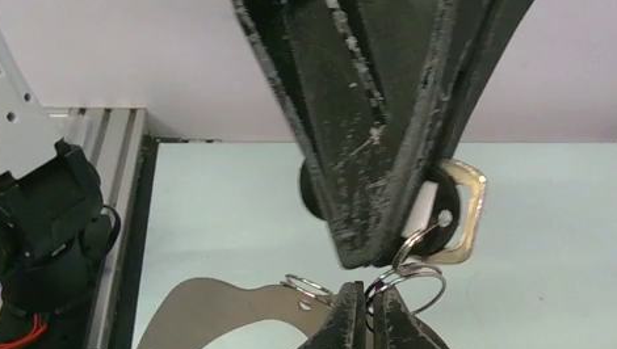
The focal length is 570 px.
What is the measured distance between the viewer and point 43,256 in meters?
0.418

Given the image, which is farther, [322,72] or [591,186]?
[591,186]

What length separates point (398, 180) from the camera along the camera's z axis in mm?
126

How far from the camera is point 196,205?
0.611 meters

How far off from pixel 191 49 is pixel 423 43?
0.623 m

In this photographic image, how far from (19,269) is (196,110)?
14.70 inches

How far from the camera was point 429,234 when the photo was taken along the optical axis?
0.128 meters

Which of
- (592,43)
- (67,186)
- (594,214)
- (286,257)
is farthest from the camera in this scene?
(592,43)

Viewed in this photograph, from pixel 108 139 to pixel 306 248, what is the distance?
0.287 metres

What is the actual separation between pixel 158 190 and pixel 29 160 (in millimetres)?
236

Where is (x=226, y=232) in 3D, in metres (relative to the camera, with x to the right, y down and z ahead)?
(-0.081, 0.060, 0.578)

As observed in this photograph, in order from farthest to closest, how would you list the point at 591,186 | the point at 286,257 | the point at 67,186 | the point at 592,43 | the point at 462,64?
the point at 592,43 > the point at 591,186 > the point at 286,257 > the point at 67,186 > the point at 462,64

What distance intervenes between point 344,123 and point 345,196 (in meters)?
0.017

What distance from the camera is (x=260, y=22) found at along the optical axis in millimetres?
141

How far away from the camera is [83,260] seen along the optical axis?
1.553 ft

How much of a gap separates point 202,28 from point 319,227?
284 millimetres

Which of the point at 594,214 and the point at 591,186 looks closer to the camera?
the point at 594,214

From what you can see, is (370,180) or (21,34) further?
(21,34)

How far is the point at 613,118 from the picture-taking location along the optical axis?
821 mm

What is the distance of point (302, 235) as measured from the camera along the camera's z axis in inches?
22.83

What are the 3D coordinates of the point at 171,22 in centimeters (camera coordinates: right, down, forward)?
(-15.5, -17.3, 69.3)

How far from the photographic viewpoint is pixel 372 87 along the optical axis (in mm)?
130

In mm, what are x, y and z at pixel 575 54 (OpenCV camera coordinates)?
(366, -165, 752)
